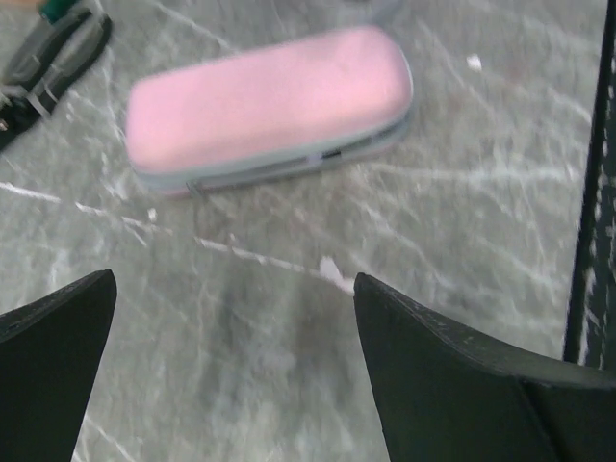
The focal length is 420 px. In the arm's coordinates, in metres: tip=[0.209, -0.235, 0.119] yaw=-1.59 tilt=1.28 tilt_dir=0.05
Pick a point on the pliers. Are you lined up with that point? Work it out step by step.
Pliers: at (37, 79)
Spot straight below the gripper: (277, 329)
Error right in the picture ≈ -0.201 m
Error up in the picture ≈ 0.210 m
Picture right, in the arm's axes = (cos(yaw), sin(yaw)) = (cos(-1.59), sin(-1.59)) = (-0.019, -1.000)
Picture up, in the arm's axes = (-sin(yaw), cos(yaw)) = (1.000, -0.019)
Move = error right · picture right + error up · picture up = -0.201 · (-0.019, -1.000) + 0.210 · (1.000, -0.019) = (0.214, 0.197) m
Target = tip + move = (0.209, -0.235) + (0.214, 0.197) = (0.423, -0.038) m
Length of the move = √(0.214² + 0.197²) = 0.291 m
Lined up (within 0.02 m)? 0.291 ≥ 0.02, so no
